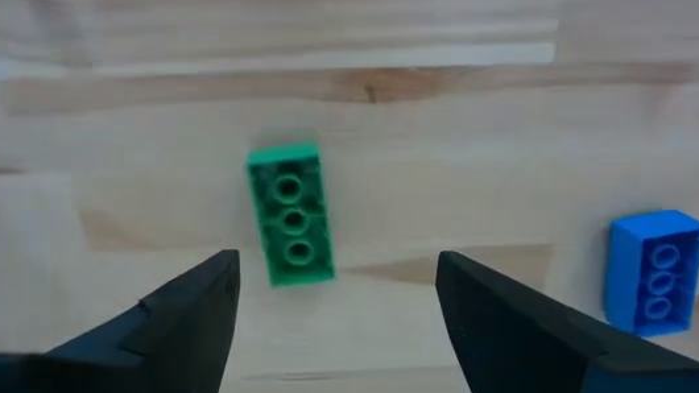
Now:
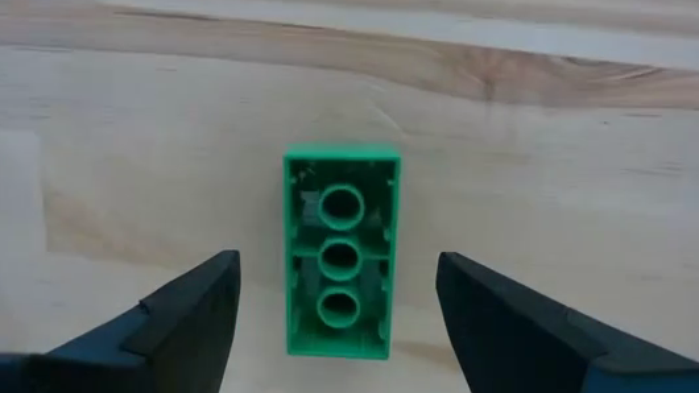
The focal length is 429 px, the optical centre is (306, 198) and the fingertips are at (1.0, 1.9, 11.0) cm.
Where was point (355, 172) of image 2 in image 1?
[293, 164]
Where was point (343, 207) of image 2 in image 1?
[289, 189]
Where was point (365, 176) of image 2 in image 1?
[300, 166]
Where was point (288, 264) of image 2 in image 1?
[261, 231]
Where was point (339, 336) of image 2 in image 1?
[303, 272]
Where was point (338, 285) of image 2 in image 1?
[296, 238]
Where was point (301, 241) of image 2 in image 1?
[267, 216]
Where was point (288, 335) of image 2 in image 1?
[269, 276]
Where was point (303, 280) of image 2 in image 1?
[273, 239]
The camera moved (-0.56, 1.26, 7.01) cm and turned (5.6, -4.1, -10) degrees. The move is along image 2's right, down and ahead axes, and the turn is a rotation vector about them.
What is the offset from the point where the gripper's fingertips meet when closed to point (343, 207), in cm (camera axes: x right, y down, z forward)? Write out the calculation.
Same point in image 1: (289, 189)
Lens distortion: small
With the camera's turn undone = (289, 189) rotated by (-5.6, 4.1, 10) degrees = (318, 231)
Disparity in x = 318 − 343 = -25 px
Pixels from centre = 318 − 306 = 12 px
Depth = (focal length × move right − pixels from centre × move ahead) / disparity = (429 × (-0.56) − 12 × 7.01) / (-25) = (-240.24 − 84.12) / (-25) = -324.36 / (-25) = 13.0 cm
Right of the camera = (x − centre x) × depth / focal length = (343 − 306) × 13.0 / 429 = 1.1 cm
Down from the camera = (y − centre y) × depth / focal length = (207 − 198) × 13.0 / 429 = 0.3 cm
Offset = (right, down, depth) − fingertips = (1.1, 0.3, 13.0) − (1.0, 1.9, 11.0) = (0.1, -1.6, 2.0) cm
Between the fingers? no
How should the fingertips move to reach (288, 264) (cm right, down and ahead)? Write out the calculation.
Same point in image 1: (261, 231)
Lens distortion: small
With the camera's turn undone = (261, 231) rotated by (-5.6, 4.1, 10) degrees = (283, 267)
Disparity in x = 283 − 288 = -5 px, too small to triangulate
Depth ≈ 12.9 cm
Right of the camera = (x − centre x) × depth / focal length = (288 − 306) × 12.9 / 429 = -0.5 cm
Down from the camera = (y − centre y) × depth / focal length = (264 − 198) × 12.9 / 429 = 2.0 cm
Offset = (right, down, depth) − fingertips = (-0.5, 2.0, 12.9) − (1.0, 1.9, 11.0) = (-1.5, 0.1, 1.9) cm
Between the fingers? no
